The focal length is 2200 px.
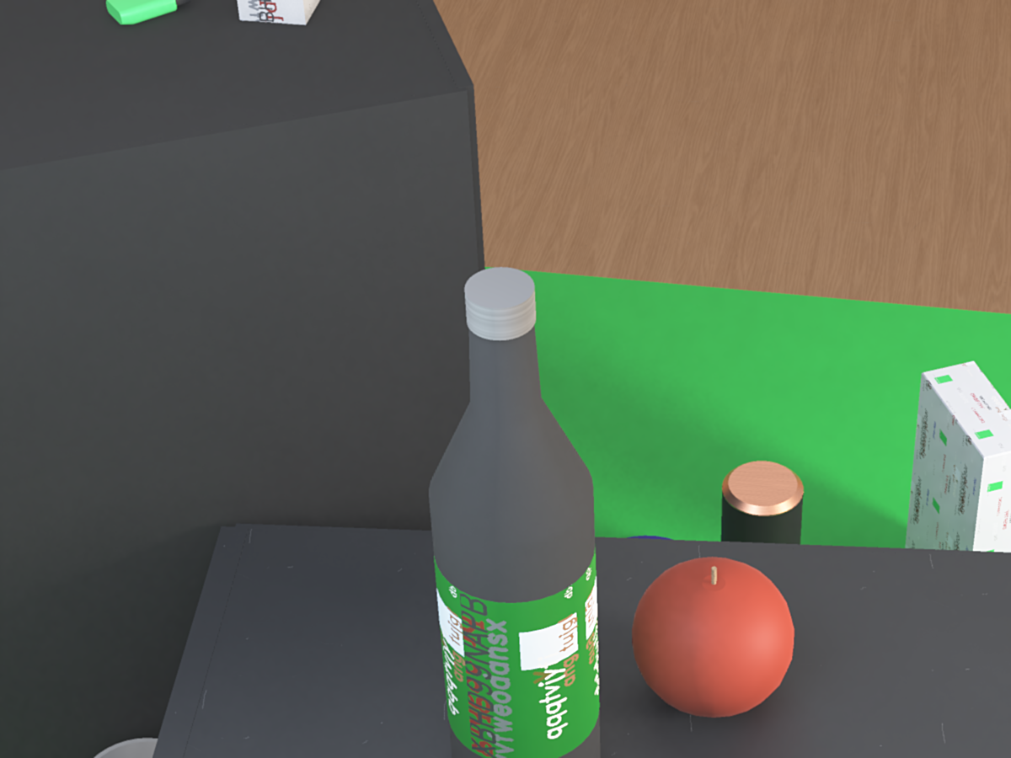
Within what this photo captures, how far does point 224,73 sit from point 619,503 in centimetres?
57.4

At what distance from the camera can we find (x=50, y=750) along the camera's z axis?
136.6 cm

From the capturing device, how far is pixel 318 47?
1196 mm

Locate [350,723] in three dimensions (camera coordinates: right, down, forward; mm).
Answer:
(-82, 181, 1157)

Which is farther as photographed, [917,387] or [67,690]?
[917,387]

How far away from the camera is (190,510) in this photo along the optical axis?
127.9 centimetres

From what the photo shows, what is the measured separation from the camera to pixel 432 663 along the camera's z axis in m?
1.188

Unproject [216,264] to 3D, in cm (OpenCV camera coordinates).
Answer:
(-15.4, -6.1, 118.0)

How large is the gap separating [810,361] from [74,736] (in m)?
0.686

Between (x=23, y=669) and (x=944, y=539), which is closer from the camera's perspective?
(x=23, y=669)

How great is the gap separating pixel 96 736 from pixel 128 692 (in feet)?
0.132

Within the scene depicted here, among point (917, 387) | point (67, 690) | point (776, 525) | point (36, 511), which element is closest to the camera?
point (36, 511)

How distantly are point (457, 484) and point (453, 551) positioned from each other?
0.111 feet

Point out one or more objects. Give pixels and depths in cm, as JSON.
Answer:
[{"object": "bottle", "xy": [514, 550], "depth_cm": 98.8}]

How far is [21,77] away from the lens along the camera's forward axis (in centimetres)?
118.5

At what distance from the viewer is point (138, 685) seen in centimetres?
135.1

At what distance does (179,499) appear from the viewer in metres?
1.271

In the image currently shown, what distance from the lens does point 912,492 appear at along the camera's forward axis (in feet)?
5.022
